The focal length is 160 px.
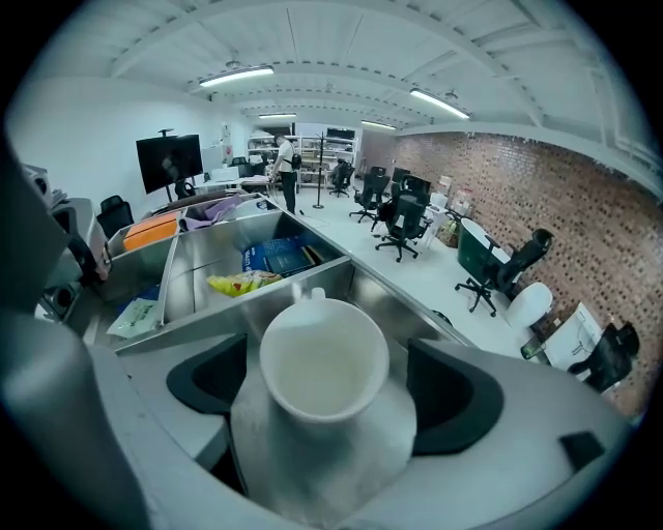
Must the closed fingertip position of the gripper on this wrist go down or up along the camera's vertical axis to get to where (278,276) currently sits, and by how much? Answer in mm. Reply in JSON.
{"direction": "up", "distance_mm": 33}

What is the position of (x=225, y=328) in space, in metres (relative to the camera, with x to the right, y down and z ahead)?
(-0.105, 0.067, 0.137)

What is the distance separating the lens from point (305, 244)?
318 mm

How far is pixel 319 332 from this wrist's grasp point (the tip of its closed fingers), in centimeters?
1.3

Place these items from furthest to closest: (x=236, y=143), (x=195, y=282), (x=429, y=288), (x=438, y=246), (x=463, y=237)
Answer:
1. (x=236, y=143)
2. (x=438, y=246)
3. (x=463, y=237)
4. (x=429, y=288)
5. (x=195, y=282)

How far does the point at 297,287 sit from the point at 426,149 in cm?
533.6

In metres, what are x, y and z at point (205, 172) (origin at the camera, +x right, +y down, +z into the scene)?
(-2.554, -1.900, 2.494)

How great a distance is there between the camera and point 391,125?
3750mm

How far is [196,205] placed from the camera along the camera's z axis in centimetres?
35.8

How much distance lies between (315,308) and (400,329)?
0.13 meters

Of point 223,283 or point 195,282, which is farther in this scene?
point 195,282

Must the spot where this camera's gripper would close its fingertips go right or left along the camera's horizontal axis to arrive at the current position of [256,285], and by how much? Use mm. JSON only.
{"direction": "left", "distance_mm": 82}

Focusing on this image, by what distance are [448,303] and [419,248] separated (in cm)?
121.1

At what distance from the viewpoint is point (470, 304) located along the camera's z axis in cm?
158.9

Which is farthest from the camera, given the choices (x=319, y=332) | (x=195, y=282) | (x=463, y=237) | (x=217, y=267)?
(x=463, y=237)

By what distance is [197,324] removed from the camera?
113 mm

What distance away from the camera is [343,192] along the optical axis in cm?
492.4

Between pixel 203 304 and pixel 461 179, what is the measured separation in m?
4.30

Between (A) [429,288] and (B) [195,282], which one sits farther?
(A) [429,288]

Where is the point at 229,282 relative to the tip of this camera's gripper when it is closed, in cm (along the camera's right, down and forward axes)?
(-11.8, -2.9, 7.3)

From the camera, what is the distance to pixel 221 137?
2632mm

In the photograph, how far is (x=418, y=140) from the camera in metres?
3.61

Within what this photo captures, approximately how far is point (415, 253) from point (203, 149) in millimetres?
4591

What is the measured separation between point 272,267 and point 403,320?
220 mm

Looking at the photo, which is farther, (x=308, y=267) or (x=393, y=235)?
(x=393, y=235)

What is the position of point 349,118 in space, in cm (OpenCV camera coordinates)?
(67.8, -450.5, 380.5)

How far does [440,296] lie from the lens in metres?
1.72
